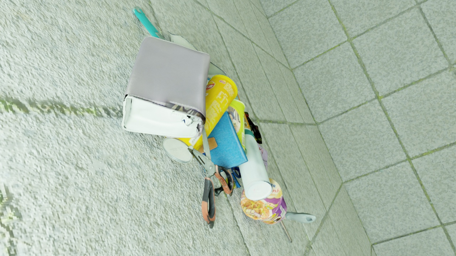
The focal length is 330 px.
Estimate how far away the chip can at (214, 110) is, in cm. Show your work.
Opposite edges: (230, 79), (171, 157)
True span across the view ≈ 20.8 cm
Span in the image = √((230 - 171)² + (157 - 79)²) = 98 px
Distance = focal length × true span / span in the image = 330 × 20.8 / 98 = 70.0 cm
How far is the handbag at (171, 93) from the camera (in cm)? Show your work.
Opposite edges: (165, 40), (165, 136)
True span across the view ≈ 18.4 cm
Span in the image = 136 - 40 = 96 px
Distance = focal length × true span / span in the image = 330 × 18.4 / 96 = 63.2 cm
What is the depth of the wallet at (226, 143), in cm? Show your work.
Opposite edges: (224, 112), (246, 162)
True span across the view ≈ 12.5 cm
Span in the image = √((246 - 224)² + (162 - 112)²) = 55 px
Distance = focal length × true span / span in the image = 330 × 12.5 / 55 = 75.0 cm
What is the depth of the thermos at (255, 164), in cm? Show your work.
Opposite edges: (244, 129), (266, 197)
True span across the view ≈ 18.7 cm
Span in the image = √((266 - 244)² + (197 - 129)²) = 71 px
Distance = focal length × true span / span in the image = 330 × 18.7 / 71 = 86.9 cm
